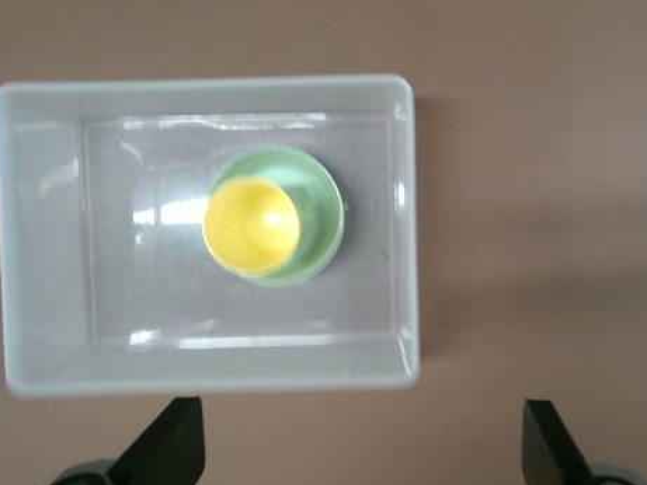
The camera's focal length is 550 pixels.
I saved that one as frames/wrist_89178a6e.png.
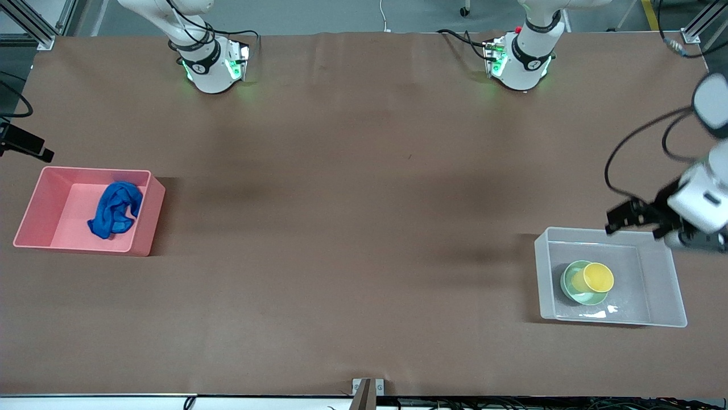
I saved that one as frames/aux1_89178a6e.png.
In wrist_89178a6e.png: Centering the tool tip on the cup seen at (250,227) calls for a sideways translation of 110 millimeters to the left.
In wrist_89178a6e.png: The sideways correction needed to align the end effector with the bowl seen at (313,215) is 60 millimeters to the left.
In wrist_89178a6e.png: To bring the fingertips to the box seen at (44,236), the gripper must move 291 millimeters to the left, 29 millimeters up and 298 millimeters forward.
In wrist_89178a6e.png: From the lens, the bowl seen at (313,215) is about 453 millimeters away.
